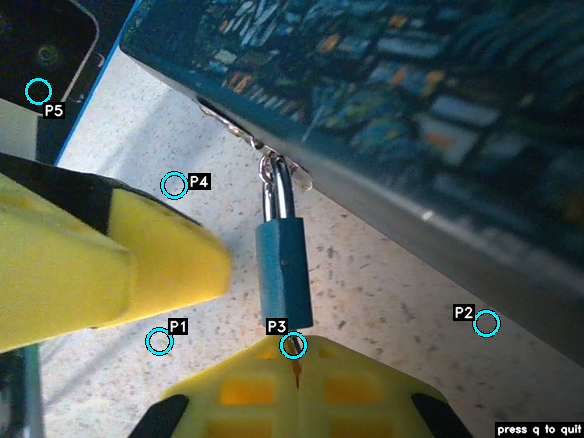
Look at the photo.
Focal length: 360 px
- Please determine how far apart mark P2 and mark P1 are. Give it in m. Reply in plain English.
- The distance from mark P2 to mark P1 is 0.178 m.
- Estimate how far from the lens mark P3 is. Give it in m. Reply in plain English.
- As far as I can tell, mark P3 is 0.083 m from the camera.
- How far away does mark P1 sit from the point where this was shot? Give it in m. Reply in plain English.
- The depth of mark P1 is 0.211 m.
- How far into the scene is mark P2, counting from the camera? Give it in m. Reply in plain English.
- Measured from the camera, mark P2 is 0.103 m away.
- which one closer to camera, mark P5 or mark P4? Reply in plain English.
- Mark P5 and mark P4 differ in depth, and the closer of them is mark P5.
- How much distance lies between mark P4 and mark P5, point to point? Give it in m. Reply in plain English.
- The segment joining mark P4 and mark P5 has a length of 0.128 m.
